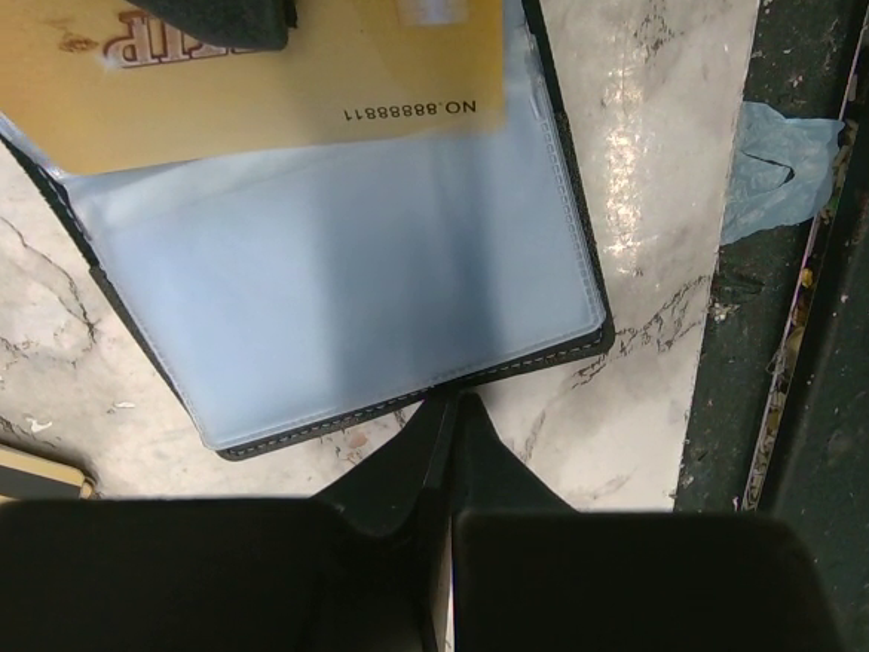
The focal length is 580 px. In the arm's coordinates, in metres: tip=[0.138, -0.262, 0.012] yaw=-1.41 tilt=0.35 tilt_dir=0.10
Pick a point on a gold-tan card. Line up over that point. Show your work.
Gold-tan card: pixel (391, 55)
Going straight down, the gripper lands at: (454, 400)
Error right in the image ≈ -0.008 m
Error up in the image ≈ 0.082 m
Image right, in the arm's axes = (cos(yaw), sin(yaw)) = (cos(-1.41), sin(-1.41)) = (0.160, -0.987)
Image up, in the arm's axes = (-sin(yaw), cos(yaw)) = (0.987, 0.160)
Move = error right · image right + error up · image up = -0.008 · (0.160, -0.987) + 0.082 · (0.987, 0.160) = (0.080, 0.021) m
Target = tip + move = (0.138, -0.262) + (0.080, 0.021) = (0.218, -0.241) m
Distance to move = √(0.080² + 0.021²) = 0.083 m
Lined up already (within 0.02 m)? 0.083 ≥ 0.02, so no
